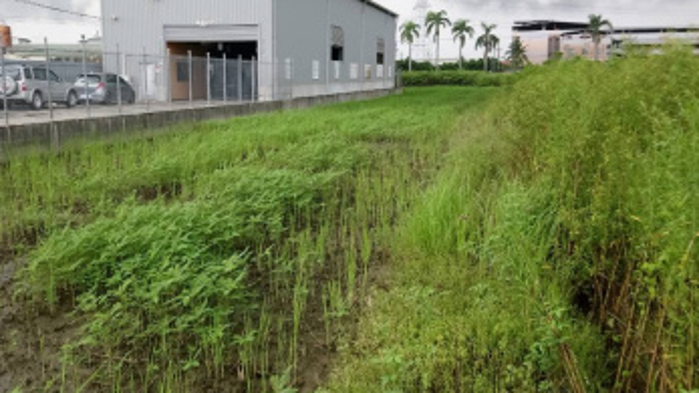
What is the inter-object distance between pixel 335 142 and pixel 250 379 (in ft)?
27.6

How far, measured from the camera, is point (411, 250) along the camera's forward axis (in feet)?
17.7

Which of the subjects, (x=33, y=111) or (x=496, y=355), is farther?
(x=33, y=111)

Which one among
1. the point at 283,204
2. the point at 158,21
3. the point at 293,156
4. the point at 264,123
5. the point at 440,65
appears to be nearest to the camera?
the point at 283,204

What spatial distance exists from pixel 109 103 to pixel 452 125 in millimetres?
13021

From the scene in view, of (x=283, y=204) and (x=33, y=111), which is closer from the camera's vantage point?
(x=283, y=204)

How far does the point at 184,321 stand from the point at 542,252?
221 cm

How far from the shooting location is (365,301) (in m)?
4.65

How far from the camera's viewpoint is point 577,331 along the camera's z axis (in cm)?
362

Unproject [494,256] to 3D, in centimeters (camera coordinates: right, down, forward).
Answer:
(94, 40, 456)

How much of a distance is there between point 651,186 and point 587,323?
94cm

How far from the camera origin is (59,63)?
2927 cm

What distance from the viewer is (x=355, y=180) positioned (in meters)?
8.92

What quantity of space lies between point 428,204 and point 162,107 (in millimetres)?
18301

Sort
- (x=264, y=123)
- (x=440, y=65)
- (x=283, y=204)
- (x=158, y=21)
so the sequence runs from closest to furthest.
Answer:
(x=283, y=204) → (x=264, y=123) → (x=158, y=21) → (x=440, y=65)

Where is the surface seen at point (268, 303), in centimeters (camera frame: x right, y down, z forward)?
(-58, 75, 469)

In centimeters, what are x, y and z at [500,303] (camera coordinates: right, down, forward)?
(83, 59, 388)

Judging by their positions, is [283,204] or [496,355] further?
[283,204]

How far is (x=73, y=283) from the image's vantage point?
4.78 metres

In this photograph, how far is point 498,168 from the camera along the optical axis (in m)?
7.93

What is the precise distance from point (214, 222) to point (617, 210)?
3.15 meters

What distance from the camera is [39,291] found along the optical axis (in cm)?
466

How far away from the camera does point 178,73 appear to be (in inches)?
1071
